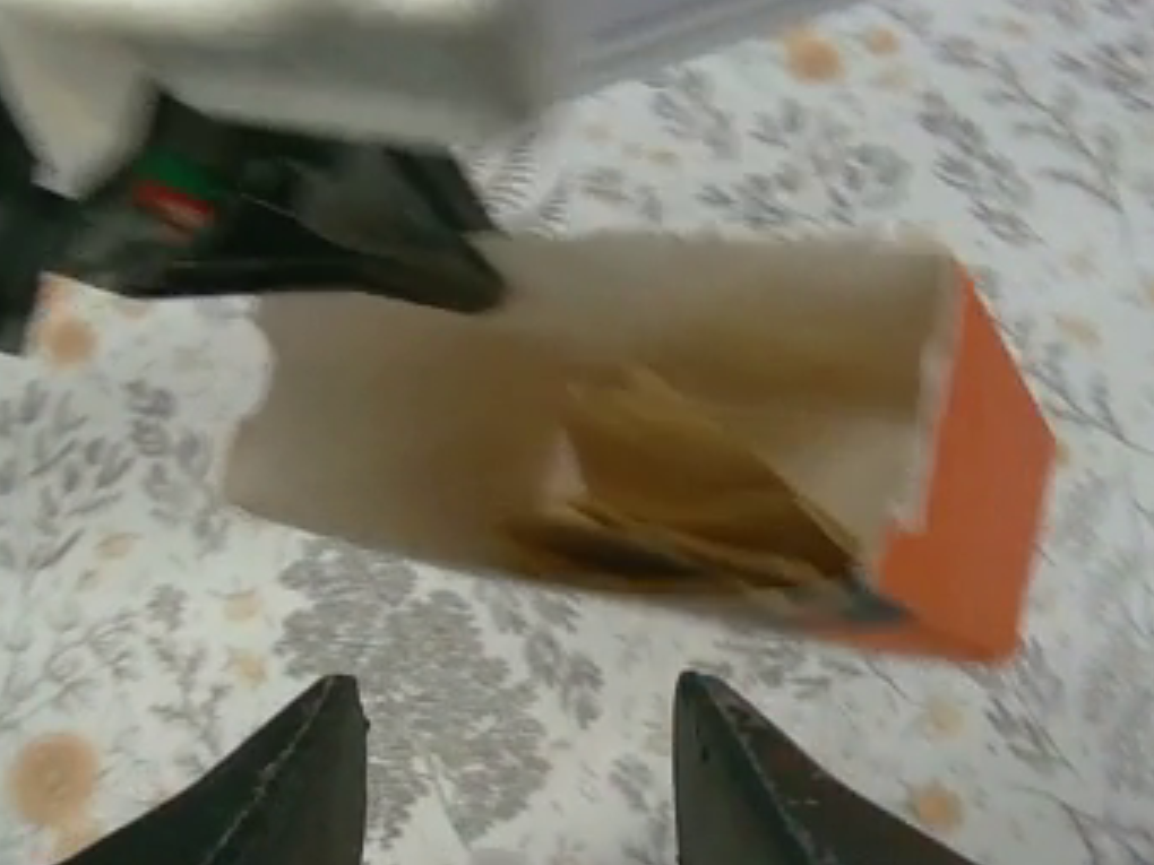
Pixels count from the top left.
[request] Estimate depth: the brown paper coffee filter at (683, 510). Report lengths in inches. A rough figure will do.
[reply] 10 in
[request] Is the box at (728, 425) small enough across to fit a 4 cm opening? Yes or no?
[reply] no
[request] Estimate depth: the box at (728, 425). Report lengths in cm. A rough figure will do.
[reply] 25 cm
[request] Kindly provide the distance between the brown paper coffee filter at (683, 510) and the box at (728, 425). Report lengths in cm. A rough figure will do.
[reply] 2 cm
